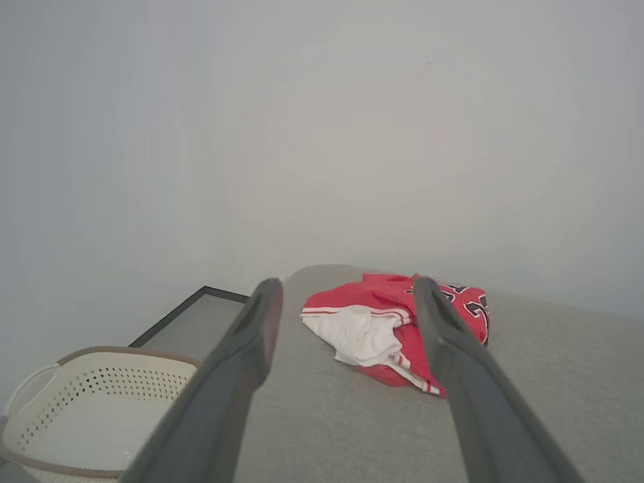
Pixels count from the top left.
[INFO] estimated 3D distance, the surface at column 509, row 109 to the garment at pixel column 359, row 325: 0.509 m
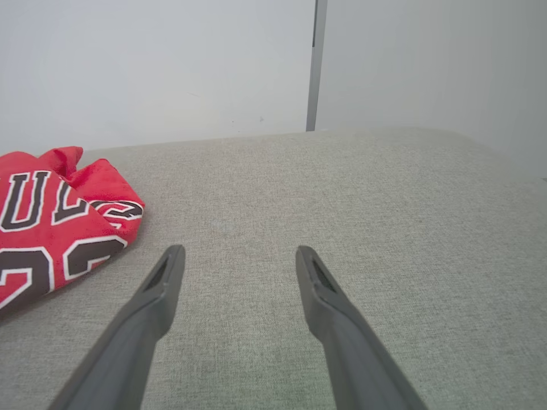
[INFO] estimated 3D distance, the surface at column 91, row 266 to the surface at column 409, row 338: 0.208 m
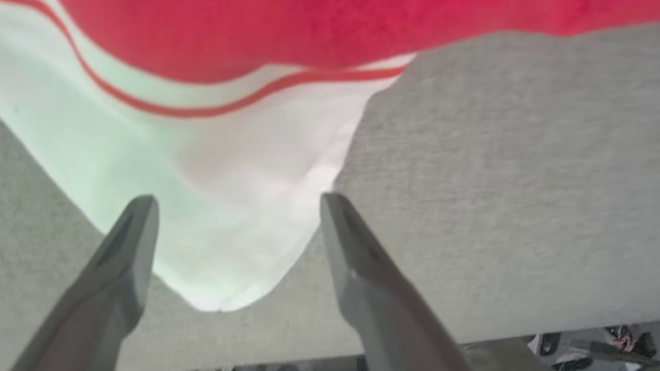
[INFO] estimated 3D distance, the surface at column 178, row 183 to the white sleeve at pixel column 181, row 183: 0.001 m
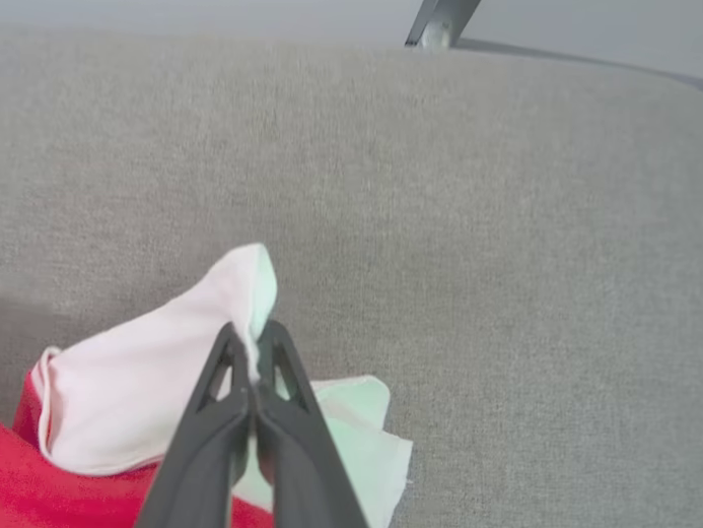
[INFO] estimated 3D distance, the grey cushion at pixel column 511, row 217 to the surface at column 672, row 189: 0.110 m
